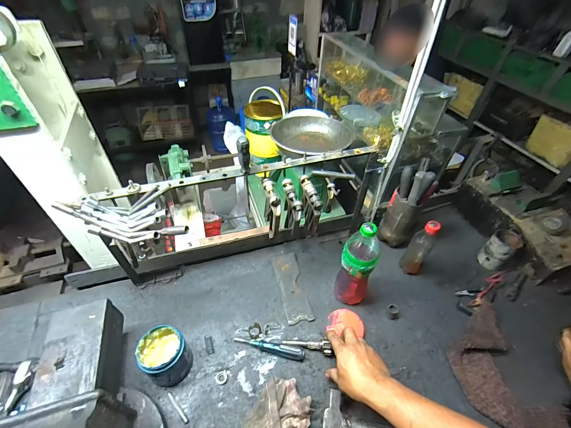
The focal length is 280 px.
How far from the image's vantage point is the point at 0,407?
54.1cm

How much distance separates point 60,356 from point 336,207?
865 mm

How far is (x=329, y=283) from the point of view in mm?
796

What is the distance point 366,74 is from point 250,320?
0.972m

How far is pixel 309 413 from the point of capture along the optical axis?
0.556 metres

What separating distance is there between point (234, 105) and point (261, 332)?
2471 millimetres

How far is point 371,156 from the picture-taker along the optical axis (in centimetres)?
68.3

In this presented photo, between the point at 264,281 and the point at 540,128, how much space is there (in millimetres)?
1732

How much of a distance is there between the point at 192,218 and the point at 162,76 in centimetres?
170.5

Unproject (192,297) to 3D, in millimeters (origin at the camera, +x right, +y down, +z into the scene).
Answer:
(-253, 227, 765)

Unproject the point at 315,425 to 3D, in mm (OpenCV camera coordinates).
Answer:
(60, 426, 568)

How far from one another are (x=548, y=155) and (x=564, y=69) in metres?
0.419

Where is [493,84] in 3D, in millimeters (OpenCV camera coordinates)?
(1235, -773, 1676)

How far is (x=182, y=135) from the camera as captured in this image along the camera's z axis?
2657 millimetres

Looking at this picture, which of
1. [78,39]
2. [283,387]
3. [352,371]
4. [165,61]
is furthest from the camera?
[165,61]

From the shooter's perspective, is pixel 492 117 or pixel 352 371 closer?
pixel 352 371

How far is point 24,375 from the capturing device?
589 millimetres

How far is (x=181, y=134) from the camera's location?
2.641 meters

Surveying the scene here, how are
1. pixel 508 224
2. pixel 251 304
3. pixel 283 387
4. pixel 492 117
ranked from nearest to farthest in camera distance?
pixel 283 387 < pixel 251 304 < pixel 508 224 < pixel 492 117

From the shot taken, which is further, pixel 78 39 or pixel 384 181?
pixel 78 39

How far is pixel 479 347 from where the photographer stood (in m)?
0.648

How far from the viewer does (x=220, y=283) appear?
791 millimetres
